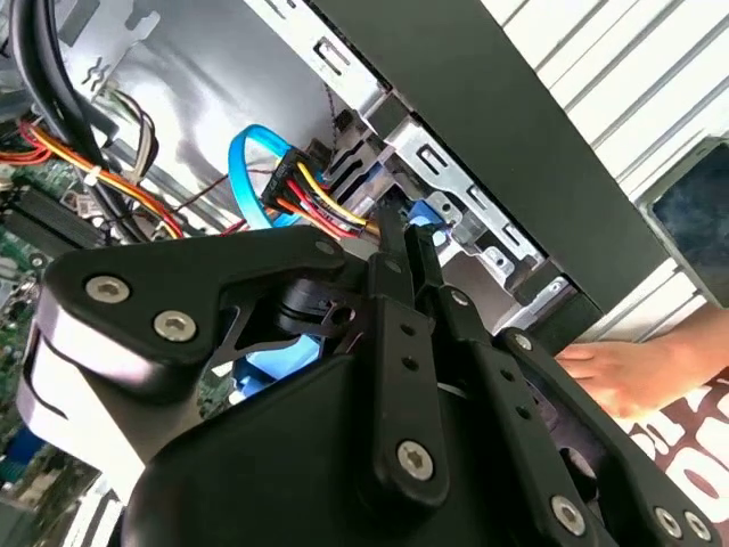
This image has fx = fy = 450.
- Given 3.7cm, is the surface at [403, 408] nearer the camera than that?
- No.
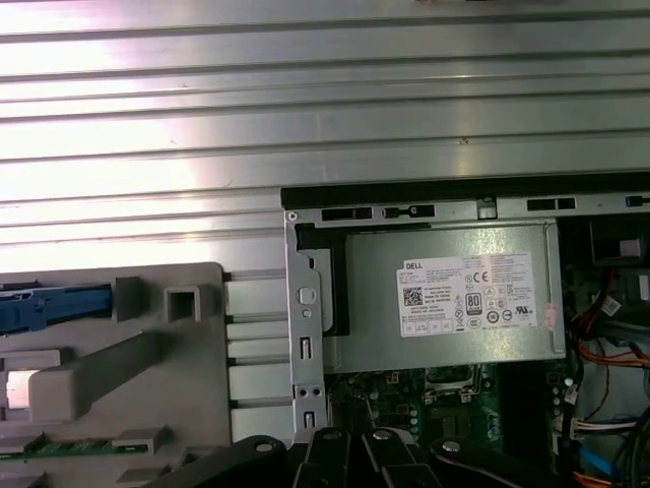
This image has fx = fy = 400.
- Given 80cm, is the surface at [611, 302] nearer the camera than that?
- Yes.
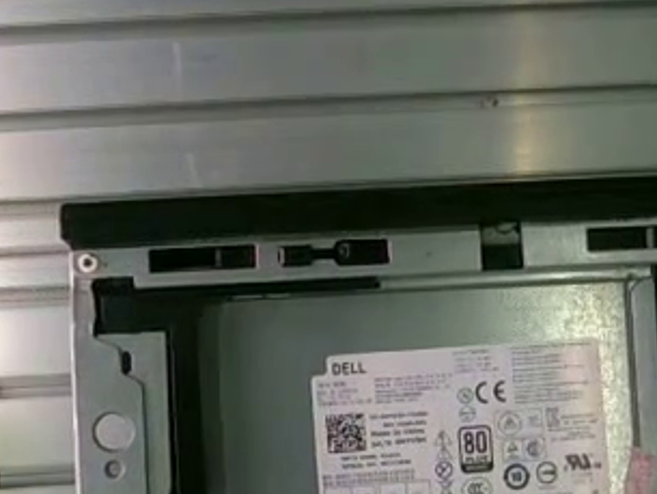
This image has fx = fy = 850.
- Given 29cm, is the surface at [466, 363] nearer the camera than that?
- Yes.
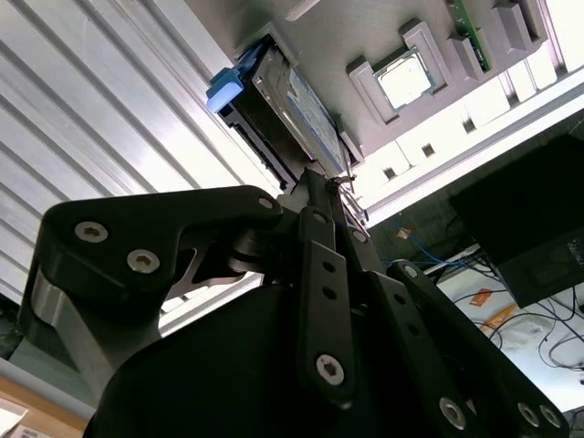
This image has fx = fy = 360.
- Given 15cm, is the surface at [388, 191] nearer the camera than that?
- No.
